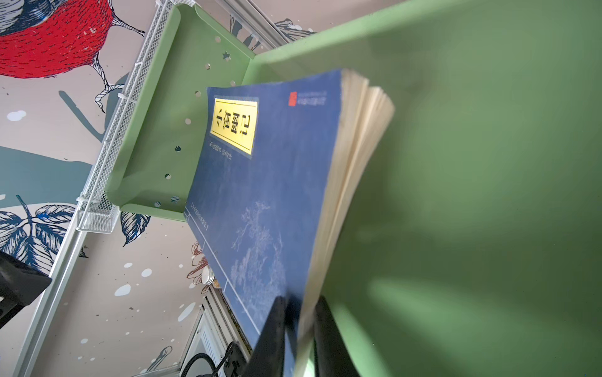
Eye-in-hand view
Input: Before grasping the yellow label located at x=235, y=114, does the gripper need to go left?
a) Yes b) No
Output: a
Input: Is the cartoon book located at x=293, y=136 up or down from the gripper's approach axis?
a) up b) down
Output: a
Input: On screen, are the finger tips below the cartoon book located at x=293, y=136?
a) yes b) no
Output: a
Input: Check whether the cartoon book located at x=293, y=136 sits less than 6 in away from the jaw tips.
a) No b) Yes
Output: b
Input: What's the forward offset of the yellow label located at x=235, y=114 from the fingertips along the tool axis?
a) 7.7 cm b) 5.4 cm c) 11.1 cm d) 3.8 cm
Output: c
